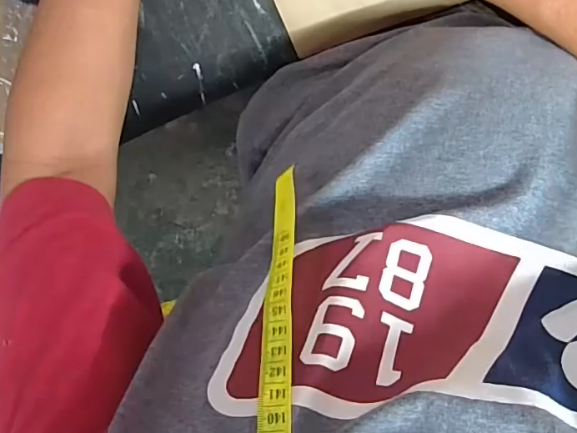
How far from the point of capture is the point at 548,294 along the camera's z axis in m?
0.220

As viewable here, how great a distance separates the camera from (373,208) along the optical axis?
0.851ft

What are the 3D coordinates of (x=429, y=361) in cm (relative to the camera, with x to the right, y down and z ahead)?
(5.5, 5.9, 19.5)

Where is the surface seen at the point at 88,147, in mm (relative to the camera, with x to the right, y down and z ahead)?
(-122, -41, 293)

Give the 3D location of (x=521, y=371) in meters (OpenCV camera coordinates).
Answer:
(0.085, 0.058, 0.170)

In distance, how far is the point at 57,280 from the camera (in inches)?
9.00

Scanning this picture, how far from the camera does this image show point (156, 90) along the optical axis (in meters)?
0.429

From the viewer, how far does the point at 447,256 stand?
229 mm

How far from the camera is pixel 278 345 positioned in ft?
0.631

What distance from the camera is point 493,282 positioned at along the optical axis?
0.736 feet

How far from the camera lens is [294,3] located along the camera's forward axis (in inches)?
15.10

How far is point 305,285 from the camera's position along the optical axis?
23.0 cm
